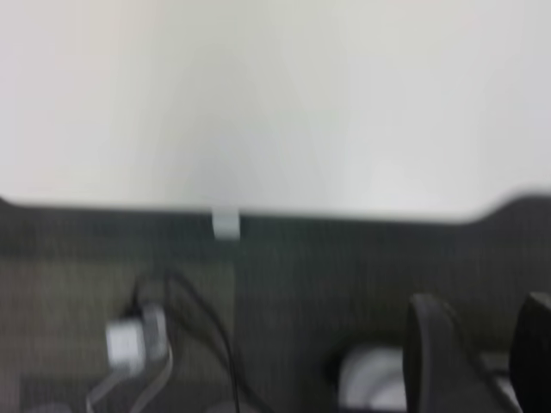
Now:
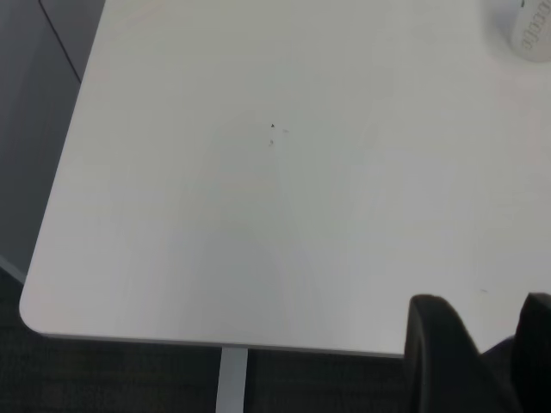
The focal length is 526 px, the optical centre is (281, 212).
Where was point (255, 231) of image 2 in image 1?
[234, 77]
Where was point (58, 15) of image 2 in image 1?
out of view
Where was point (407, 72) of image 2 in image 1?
out of view
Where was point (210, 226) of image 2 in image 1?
[182, 73]
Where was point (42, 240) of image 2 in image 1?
out of view
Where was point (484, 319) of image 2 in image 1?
[484, 174]
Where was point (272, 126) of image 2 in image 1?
out of view
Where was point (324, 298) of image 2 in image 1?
[313, 156]
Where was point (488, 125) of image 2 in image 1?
out of view
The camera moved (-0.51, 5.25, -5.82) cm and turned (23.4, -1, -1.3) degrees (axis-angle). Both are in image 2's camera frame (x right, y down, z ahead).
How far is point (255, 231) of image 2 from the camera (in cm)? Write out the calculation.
Match in image 1: (234, 77)
Lens distortion: small
Corrected for the turn = (234, 77) rotated by (-23.4, 1, 1.3) degrees = (245, 294)
Parallax in y = 294 - 231 = 63 px
Pixels from centre = 294 - 212 = 82 px
Depth = (focal length * move down - pixels from centre * move ahead) / parallax = (526 * 5.25 - 82 * (-5.82)) / 63 = (2761.5 - (-477.24)) / 63 = 3238.74 / 63 = 51.4 cm
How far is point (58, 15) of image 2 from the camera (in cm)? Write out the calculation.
Match in image 1: out of view, so can't triangulate
Depth ≈ 89.9 cm
